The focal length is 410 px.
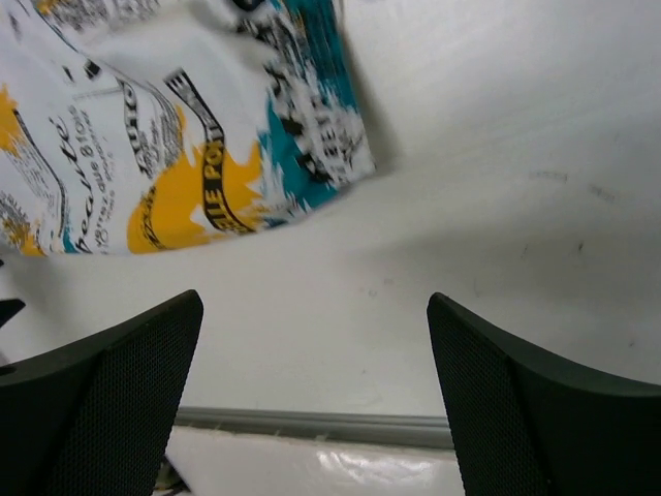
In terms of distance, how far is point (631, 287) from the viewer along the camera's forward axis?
0.580 feet

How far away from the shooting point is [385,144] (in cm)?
19.8

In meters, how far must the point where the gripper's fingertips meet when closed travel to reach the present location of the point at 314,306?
0.13

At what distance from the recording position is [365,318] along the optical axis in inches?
10.19

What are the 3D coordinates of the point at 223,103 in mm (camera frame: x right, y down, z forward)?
(-51, -72, 193)

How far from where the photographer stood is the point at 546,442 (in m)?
0.07

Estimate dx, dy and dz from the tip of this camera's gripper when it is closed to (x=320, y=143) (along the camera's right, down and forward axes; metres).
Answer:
(0.002, -0.068, 0.038)

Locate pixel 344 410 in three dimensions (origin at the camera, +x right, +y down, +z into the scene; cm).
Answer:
(1.1, 12.2, 31.6)

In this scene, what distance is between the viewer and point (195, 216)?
0.762 feet

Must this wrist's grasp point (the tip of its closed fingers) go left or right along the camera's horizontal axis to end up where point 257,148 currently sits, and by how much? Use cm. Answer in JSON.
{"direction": "left", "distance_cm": 2.8}

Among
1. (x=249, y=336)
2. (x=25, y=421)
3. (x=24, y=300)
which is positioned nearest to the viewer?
(x=25, y=421)

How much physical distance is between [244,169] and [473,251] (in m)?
0.12

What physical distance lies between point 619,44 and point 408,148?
8.6 cm

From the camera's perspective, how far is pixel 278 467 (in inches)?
15.73

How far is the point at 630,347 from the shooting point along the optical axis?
0.19 meters

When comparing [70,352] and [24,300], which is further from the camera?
[24,300]

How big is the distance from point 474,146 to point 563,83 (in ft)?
0.13

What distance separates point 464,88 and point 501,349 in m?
0.12

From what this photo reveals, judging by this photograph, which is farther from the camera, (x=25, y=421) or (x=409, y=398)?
(x=409, y=398)

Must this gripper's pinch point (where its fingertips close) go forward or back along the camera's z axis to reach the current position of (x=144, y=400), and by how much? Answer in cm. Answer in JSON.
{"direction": "back", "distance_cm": 4.6}

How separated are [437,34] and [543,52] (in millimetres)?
42

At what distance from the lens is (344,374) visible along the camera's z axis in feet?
0.97

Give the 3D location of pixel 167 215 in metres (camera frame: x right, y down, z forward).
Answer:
(-0.099, -0.024, 0.246)

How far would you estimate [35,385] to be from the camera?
6.6 cm

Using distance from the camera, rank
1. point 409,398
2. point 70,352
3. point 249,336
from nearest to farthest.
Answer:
point 70,352
point 409,398
point 249,336

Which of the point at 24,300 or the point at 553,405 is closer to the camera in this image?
the point at 553,405

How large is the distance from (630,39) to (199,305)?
0.587ft
